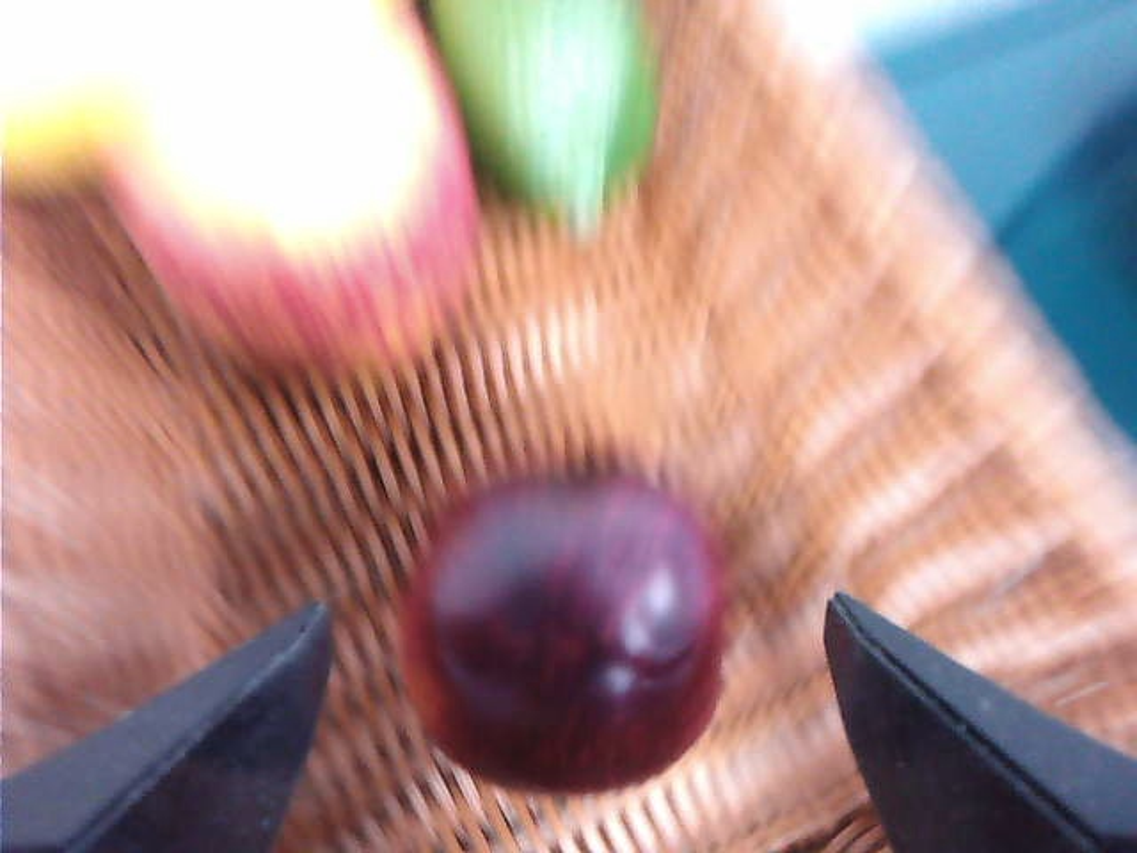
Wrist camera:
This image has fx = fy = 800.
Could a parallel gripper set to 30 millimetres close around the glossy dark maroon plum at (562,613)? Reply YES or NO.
NO
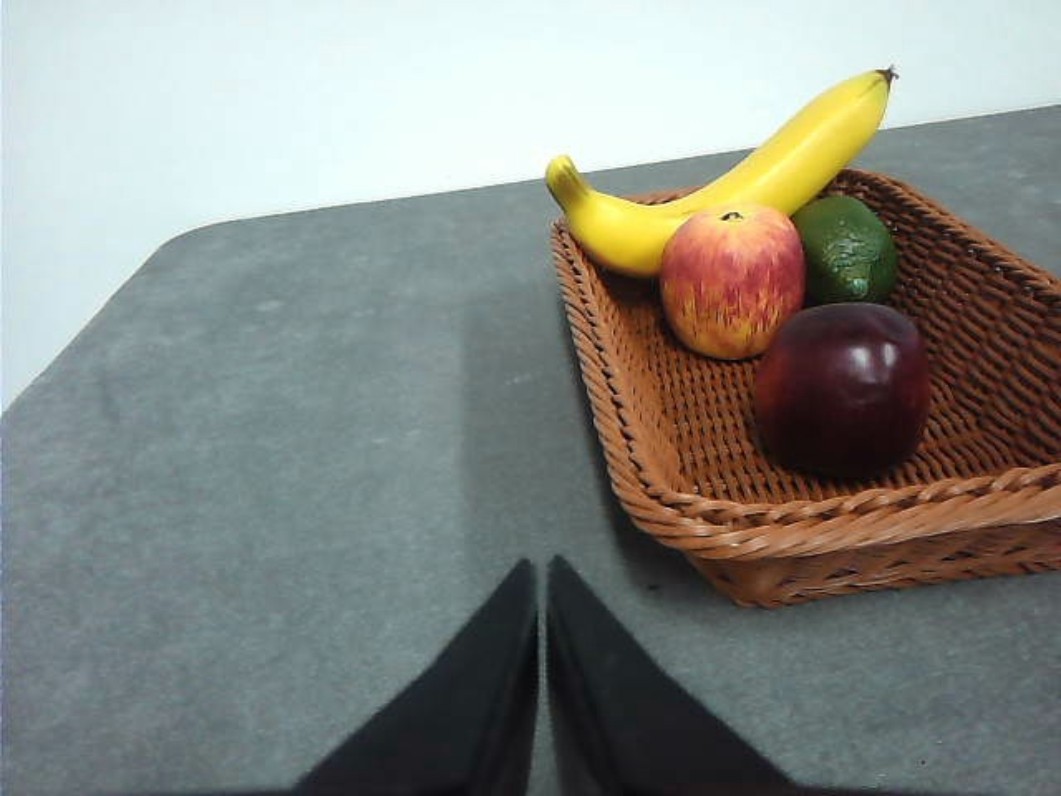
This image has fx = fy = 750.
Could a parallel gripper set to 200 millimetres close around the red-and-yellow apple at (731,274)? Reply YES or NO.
YES
